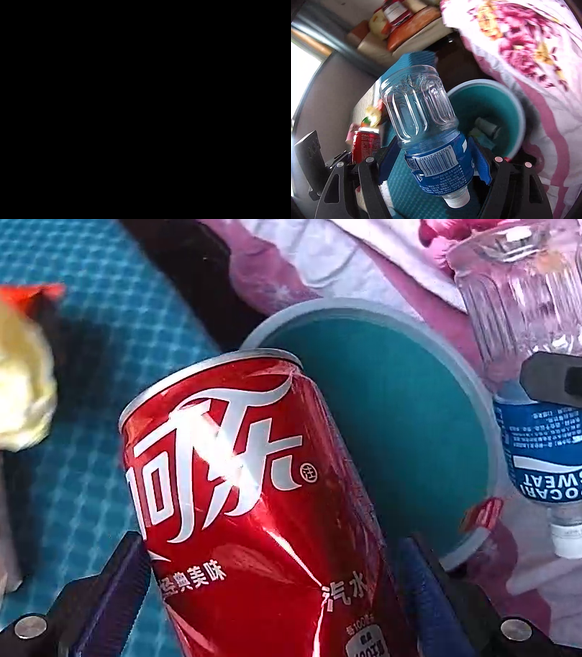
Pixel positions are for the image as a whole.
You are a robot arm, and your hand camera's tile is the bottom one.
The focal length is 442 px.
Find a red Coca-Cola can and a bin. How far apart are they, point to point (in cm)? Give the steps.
Red Coca-Cola can: at (270, 553), depth: about 8.5 cm
Bin: at (399, 394), depth: about 43.4 cm
Difference across the image: about 14.4 cm
Depth difference = 43.4 - 8.5 = 34.9 cm
Straight-line distance = sqrt(difference across the image^2 + depth difference^2) = sqrt(14.4^2 + 34.9^2) = 37.8 cm
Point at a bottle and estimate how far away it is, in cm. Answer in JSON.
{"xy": [536, 322], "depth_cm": 14.6}
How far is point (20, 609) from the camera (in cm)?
16.6
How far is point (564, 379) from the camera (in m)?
0.135
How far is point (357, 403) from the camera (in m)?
0.470
